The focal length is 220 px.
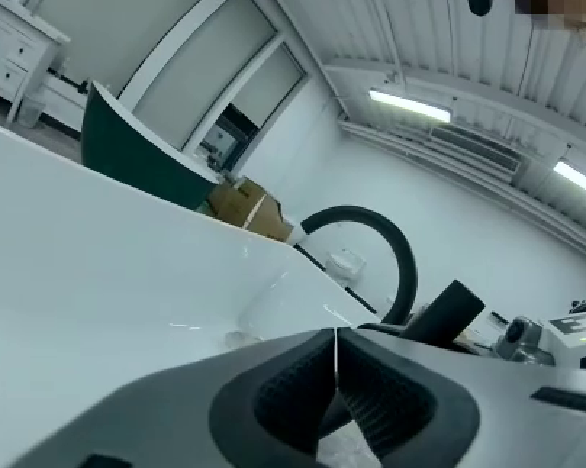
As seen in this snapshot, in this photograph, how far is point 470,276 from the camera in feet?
7.834

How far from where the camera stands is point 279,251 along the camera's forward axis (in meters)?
1.157

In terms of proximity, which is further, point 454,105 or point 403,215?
point 403,215

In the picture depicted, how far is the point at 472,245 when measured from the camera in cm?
245.2

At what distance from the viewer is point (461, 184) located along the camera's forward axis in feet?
8.651

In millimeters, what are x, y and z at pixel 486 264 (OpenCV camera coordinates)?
(2623, 472, 2283)

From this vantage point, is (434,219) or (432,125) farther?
(434,219)

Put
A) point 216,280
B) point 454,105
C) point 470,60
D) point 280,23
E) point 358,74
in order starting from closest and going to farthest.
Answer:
1. point 216,280
2. point 470,60
3. point 454,105
4. point 280,23
5. point 358,74

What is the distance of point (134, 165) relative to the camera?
1.302 m

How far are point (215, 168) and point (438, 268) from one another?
3672 mm

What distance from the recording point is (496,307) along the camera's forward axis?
2086mm

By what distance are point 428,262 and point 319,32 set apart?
3.718 m

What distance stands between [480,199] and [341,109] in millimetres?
3012

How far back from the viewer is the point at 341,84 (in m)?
3.167

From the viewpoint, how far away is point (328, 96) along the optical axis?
3.460 m

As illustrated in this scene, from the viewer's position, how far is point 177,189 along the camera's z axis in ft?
5.296

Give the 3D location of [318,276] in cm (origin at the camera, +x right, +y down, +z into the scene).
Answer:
(12.8, 21.9, 111.9)

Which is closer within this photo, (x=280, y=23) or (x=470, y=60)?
(x=470, y=60)

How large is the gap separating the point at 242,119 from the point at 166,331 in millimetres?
3157

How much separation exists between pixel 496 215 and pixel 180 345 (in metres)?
3.724

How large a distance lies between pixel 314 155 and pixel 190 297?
12.182ft

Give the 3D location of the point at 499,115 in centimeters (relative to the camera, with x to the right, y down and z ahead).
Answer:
(220.8, -130.3, 152.5)

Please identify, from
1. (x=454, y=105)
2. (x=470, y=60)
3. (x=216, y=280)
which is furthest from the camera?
(x=454, y=105)
